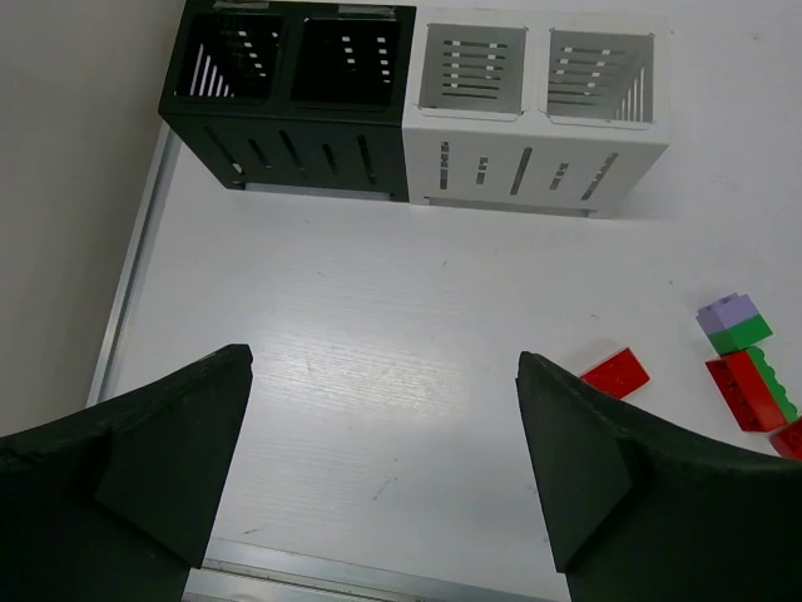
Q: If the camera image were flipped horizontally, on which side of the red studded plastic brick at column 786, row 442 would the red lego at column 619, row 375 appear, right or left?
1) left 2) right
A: 2) right
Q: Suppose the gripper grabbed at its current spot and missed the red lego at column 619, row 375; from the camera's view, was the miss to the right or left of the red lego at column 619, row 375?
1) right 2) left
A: 2) left
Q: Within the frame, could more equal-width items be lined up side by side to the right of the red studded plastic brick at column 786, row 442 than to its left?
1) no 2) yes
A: 1) no
